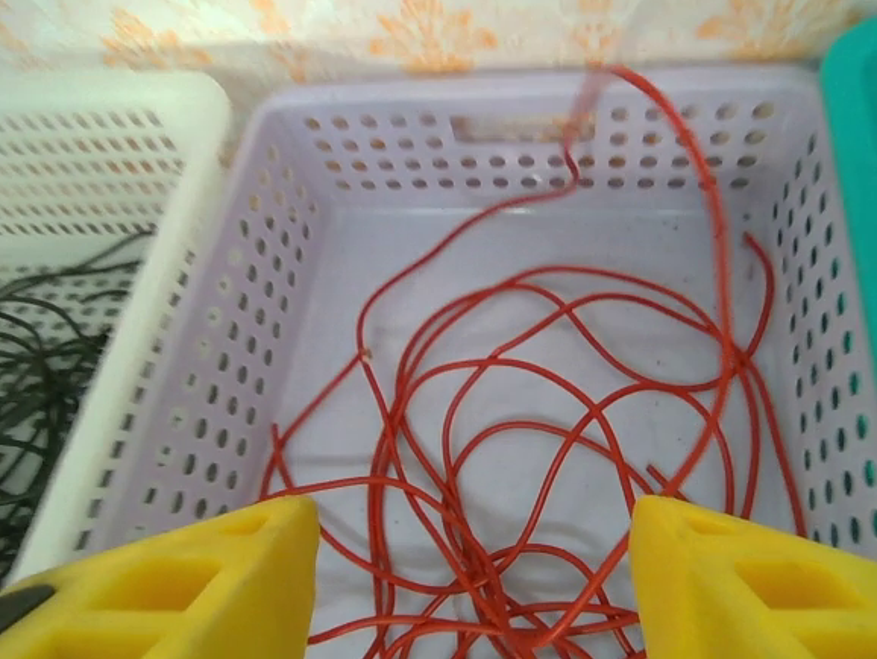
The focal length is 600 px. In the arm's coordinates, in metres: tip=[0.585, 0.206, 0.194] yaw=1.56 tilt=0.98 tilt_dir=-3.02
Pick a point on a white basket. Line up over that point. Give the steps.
White basket: pixel (94, 155)
Where the gripper would land: (552, 593)
Offset right in the image ≈ -0.221 m
Offset up in the image ≈ 0.205 m
Image right, in the arm's axes = (cos(yaw), sin(yaw)) = (cos(1.56), sin(1.56)) = (0.011, 1.000)
Image up, in the arm's axes = (-sin(yaw), cos(yaw)) = (-1.000, 0.011)
Move = offset right × image right + offset up × image up = -0.221 × (0.011, 1.000) + 0.205 × (-1.000, 0.011) = (-0.207, -0.219) m
Target = tip + move = (0.585, 0.206) + (-0.207, -0.219) = (0.378, -0.013) m
Distance to move = √((-0.207)² + (-0.219)²) = 0.301 m
Lined up before the move (within 0.02 m)? 0.301 ≥ 0.02, so no
